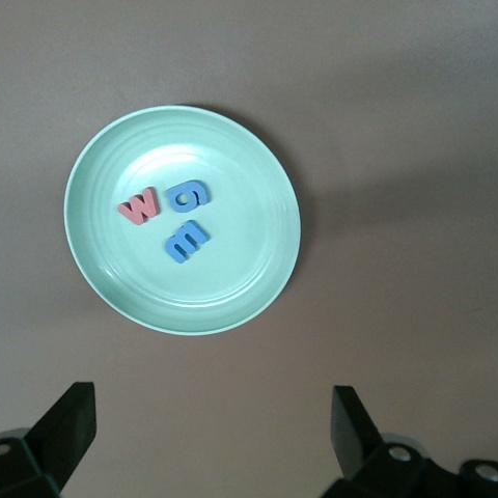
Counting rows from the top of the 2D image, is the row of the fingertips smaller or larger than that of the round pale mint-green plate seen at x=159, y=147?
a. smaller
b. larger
b.
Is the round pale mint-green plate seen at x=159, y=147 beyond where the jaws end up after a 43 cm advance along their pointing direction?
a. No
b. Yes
a.
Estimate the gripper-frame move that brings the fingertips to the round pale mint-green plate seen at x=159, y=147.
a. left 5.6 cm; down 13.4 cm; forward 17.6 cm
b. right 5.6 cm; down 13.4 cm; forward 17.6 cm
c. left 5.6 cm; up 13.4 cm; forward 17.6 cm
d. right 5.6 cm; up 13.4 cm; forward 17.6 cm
c.
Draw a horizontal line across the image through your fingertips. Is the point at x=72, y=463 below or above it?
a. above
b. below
b.
